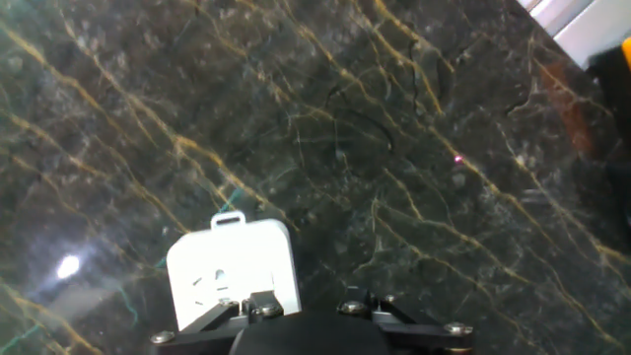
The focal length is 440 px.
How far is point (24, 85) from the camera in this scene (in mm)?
276

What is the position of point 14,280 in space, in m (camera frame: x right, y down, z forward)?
(-0.193, 0.068, 0.283)

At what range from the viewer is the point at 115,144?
0.919ft

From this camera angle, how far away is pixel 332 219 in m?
0.29

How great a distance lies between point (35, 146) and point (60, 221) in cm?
4.9

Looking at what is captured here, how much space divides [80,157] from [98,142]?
14mm

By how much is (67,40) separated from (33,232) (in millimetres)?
121

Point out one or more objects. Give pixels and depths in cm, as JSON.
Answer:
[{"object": "power strip", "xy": [233, 271], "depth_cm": 26.2}]

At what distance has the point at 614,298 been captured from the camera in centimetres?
29.8

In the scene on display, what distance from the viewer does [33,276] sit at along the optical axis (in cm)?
28.3

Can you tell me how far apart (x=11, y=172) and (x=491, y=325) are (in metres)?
0.32

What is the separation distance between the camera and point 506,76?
0.941ft

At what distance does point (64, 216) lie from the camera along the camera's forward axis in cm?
28.2

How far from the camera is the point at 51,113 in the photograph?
0.28 metres

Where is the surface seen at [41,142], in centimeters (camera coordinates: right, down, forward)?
(-17.2, -1.9, 27.8)
